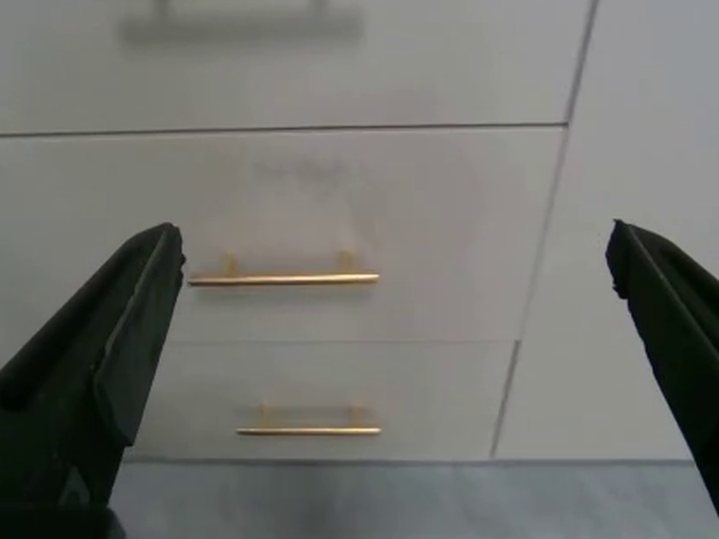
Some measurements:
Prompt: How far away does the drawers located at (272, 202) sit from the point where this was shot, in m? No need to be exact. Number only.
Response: 0.42

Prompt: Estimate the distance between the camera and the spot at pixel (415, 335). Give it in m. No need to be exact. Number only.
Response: 0.53

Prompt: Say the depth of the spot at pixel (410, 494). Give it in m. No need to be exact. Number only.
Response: 0.76

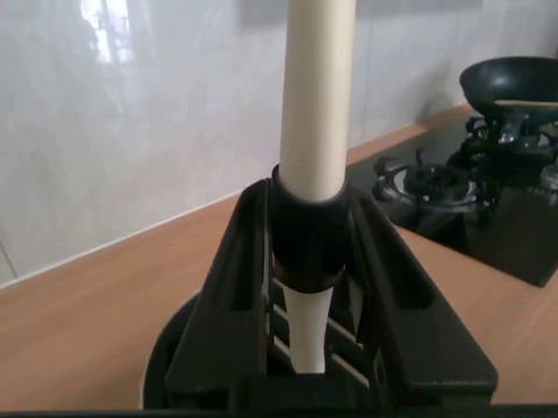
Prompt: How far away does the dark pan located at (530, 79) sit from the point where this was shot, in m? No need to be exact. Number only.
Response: 0.98

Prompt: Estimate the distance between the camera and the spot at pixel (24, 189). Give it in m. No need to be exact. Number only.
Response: 0.51

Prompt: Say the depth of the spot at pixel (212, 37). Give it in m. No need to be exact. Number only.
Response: 0.61

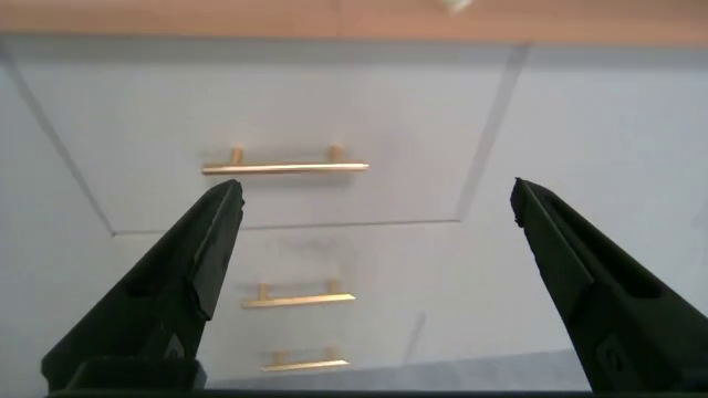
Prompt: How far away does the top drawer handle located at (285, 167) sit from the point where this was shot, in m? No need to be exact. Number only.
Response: 0.33

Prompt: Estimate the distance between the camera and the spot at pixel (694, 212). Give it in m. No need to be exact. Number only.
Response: 0.45

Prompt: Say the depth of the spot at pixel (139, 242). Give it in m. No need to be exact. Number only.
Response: 0.39

